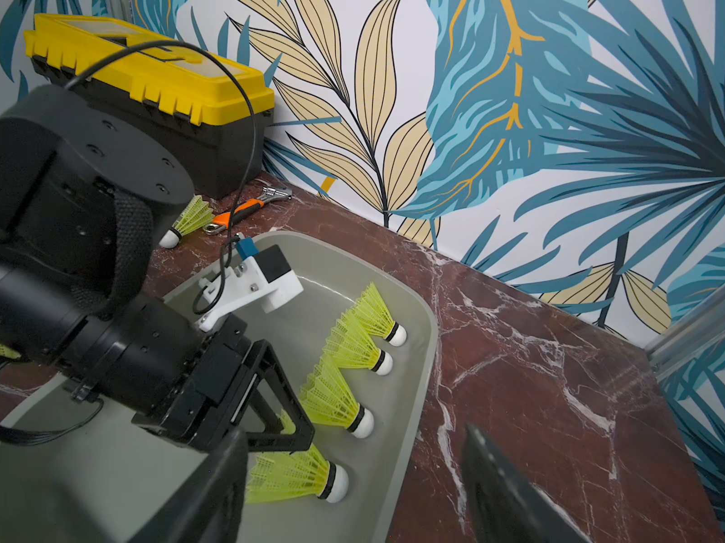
Prompt: What is the distance that the fingertips are from the neon yellow-green shuttlecock located at column 353, row 351?
[1] 47 cm
[2] 95 cm
[3] 23 cm
Response: 3

